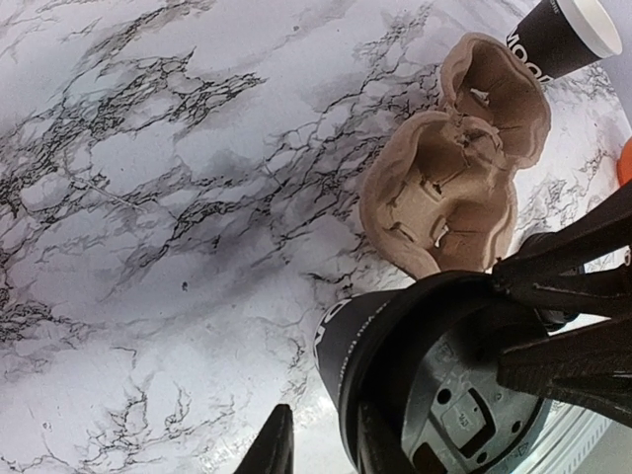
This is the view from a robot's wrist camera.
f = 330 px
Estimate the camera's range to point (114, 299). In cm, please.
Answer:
17.0 cm
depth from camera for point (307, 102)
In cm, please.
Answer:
21.3 cm
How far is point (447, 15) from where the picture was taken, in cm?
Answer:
26.3 cm
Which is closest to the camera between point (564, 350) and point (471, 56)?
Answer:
point (564, 350)
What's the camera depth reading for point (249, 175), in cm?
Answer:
19.8 cm
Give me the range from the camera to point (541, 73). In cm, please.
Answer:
25.0 cm
